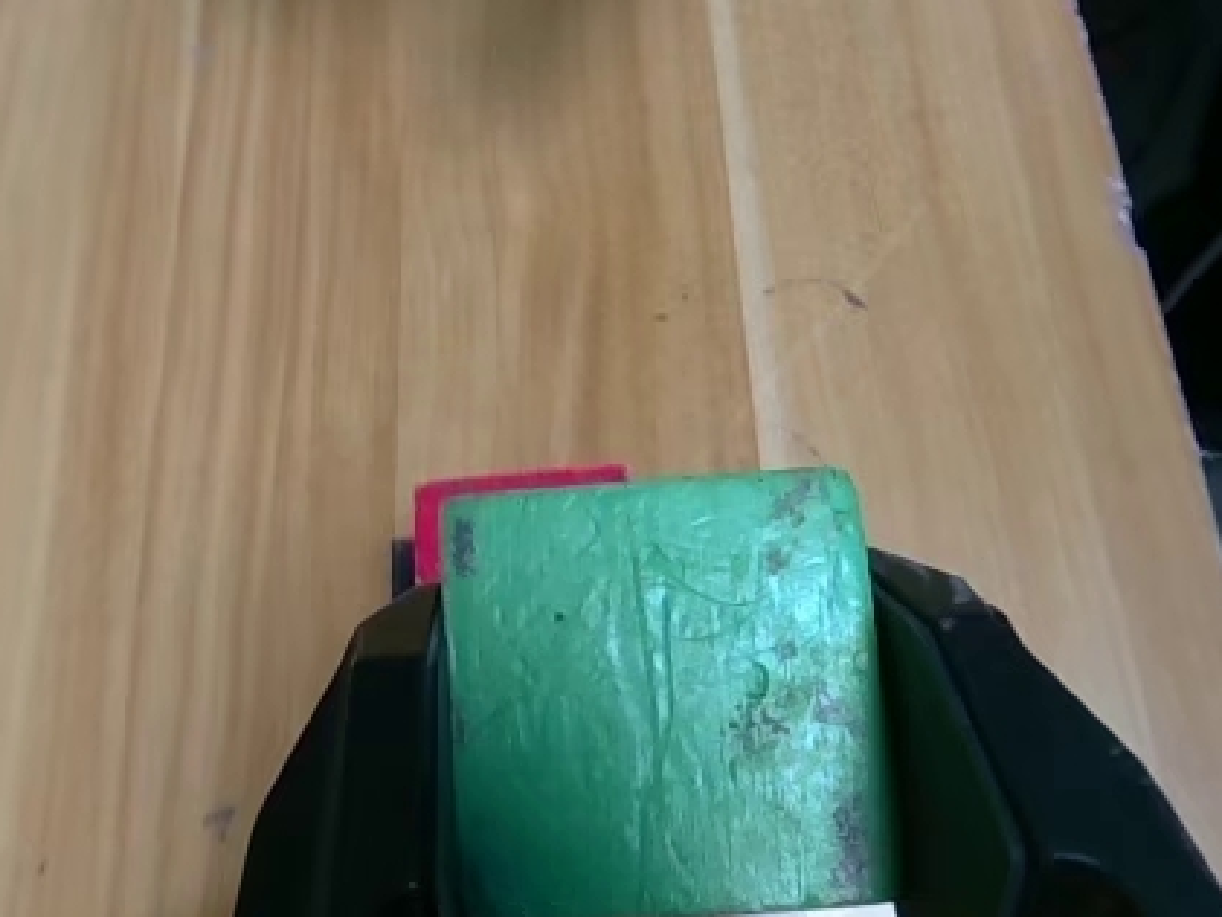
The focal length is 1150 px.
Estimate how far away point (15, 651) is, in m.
0.249
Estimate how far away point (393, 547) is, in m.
0.248
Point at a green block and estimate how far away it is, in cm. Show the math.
Pixel: (666, 695)
Opposite edges: (647, 481), (680, 915)
Apparent span = sqrt((680 - 647)^2 + (915 - 481)^2) = 435 px
Actual span ≈ 3.9 cm
Depth = focal length * actual span / apparent span = 1150 * 3.9 / 435 = 10.3 cm
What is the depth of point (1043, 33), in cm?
28.2
